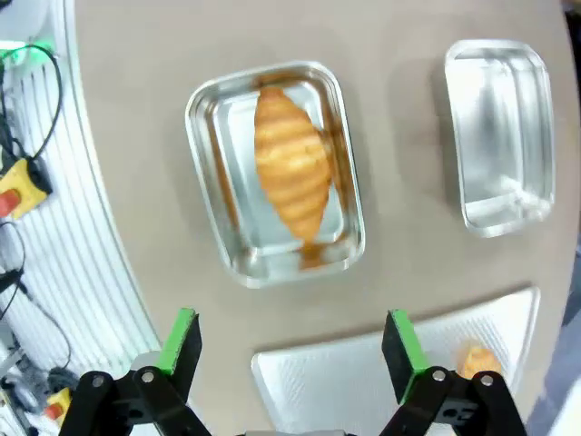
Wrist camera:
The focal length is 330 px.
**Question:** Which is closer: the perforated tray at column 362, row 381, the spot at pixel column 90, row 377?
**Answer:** spot at pixel column 90, row 377

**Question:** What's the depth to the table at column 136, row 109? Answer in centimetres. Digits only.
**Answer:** 30.1

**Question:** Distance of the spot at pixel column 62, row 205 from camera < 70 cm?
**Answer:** Yes.

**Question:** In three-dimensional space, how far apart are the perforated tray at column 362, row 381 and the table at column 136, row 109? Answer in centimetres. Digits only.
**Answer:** 43.5

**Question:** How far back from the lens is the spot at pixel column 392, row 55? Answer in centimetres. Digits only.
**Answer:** 28.6

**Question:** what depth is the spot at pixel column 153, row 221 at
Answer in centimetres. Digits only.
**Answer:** 33.8

